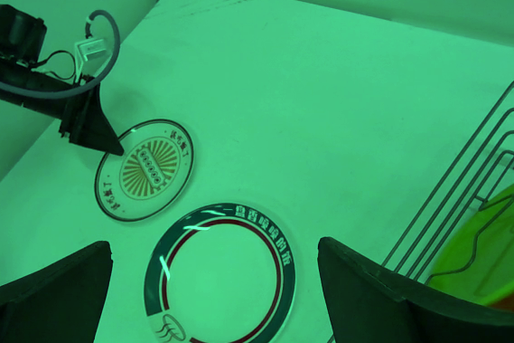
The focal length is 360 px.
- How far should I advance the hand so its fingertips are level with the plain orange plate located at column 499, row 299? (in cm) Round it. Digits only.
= 2
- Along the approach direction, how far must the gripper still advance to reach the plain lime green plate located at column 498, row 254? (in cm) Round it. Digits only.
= 7
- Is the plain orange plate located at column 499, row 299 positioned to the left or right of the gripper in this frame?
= right
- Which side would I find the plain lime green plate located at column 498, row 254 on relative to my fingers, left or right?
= right
